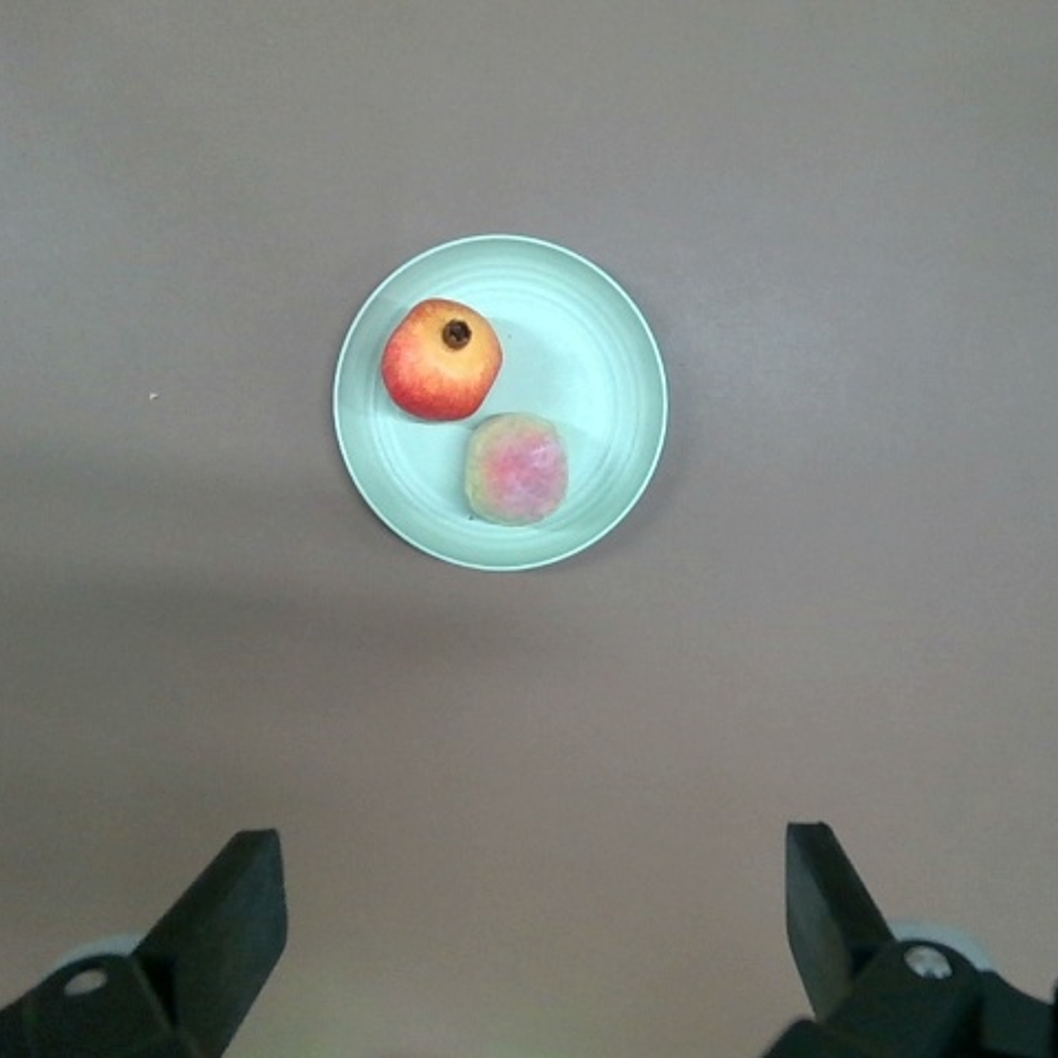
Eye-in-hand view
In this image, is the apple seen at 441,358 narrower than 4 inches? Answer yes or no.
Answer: Yes.
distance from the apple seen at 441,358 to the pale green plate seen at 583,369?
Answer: Approximately 4.8 inches.
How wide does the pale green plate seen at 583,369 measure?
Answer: Approximately 8.8 inches.
